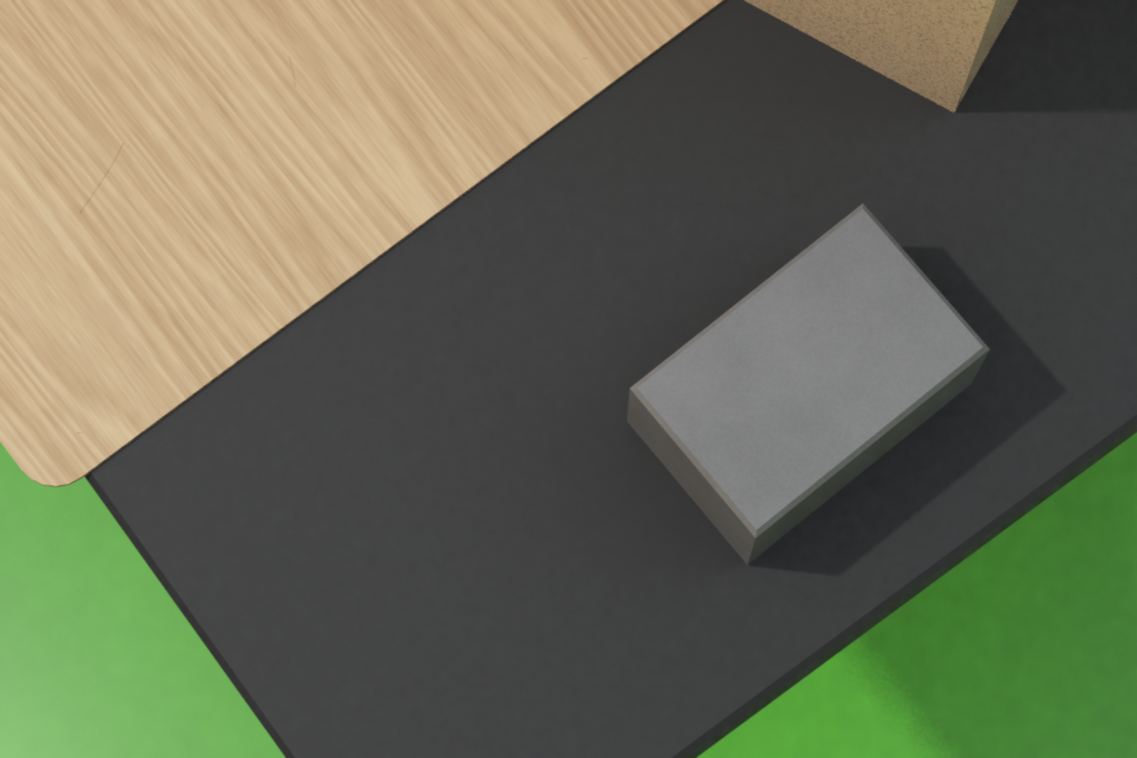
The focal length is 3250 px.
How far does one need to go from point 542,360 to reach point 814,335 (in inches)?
3.20

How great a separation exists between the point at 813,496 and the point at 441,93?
157mm

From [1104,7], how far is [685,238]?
13.4 cm

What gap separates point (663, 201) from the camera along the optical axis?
2.909ft

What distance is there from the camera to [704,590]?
2.827ft

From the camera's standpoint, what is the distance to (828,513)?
2.843 feet

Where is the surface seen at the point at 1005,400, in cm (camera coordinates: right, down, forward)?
(11.8, 0.6, 87.4)

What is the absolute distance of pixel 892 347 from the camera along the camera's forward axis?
835mm

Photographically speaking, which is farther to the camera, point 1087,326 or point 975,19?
point 1087,326

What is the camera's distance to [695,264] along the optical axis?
883 millimetres

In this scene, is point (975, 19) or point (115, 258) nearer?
point (975, 19)

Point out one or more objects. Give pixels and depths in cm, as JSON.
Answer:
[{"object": "block", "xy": [805, 382], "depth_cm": 83.3}]

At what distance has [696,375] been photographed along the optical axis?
0.833 m

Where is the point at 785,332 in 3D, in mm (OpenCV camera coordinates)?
(56, -12, 836)

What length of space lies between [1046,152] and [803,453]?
4.89 inches

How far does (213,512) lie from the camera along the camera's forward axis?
2.843 feet

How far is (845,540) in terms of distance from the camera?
86.5cm
